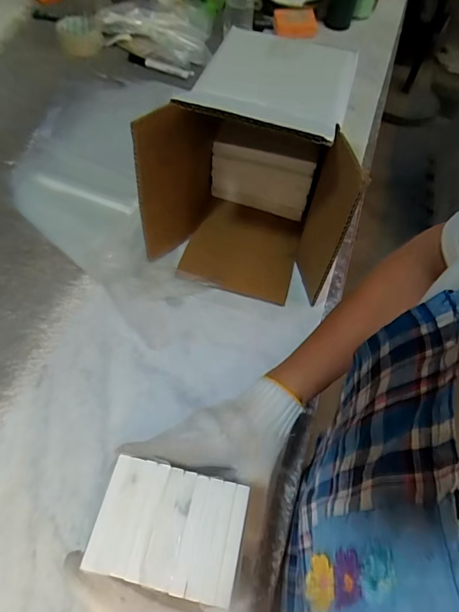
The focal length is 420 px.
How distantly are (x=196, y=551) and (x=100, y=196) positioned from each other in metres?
0.533

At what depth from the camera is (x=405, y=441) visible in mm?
199

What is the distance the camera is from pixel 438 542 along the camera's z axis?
16.5 centimetres

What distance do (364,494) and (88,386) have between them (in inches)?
14.92

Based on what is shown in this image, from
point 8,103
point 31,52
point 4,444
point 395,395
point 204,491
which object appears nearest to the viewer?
point 395,395

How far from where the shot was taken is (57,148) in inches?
27.70

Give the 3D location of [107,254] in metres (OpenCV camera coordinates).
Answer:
(-0.173, -0.072, 0.596)

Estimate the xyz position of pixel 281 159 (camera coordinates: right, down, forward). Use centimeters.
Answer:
(7.5, -21.1, 60.5)

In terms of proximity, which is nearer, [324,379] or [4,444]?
[324,379]

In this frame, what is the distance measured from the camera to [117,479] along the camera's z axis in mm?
309

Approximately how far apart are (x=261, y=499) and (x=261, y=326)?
0.805ft

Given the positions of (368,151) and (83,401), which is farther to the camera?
(368,151)

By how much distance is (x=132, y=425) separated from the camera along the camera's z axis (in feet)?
1.560

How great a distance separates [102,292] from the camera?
0.578 metres

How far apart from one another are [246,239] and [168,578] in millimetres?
473

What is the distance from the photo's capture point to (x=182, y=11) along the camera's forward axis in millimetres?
1092

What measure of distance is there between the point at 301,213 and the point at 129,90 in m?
0.526

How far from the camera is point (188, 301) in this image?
582 millimetres

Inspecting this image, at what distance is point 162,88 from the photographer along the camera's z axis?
94.1cm

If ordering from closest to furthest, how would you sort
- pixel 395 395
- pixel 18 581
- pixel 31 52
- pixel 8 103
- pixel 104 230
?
pixel 395 395 → pixel 18 581 → pixel 104 230 → pixel 8 103 → pixel 31 52

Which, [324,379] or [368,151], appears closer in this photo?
[324,379]

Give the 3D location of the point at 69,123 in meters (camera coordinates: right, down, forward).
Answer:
(-0.323, -0.368, 0.847)

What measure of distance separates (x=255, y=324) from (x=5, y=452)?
1.071 feet
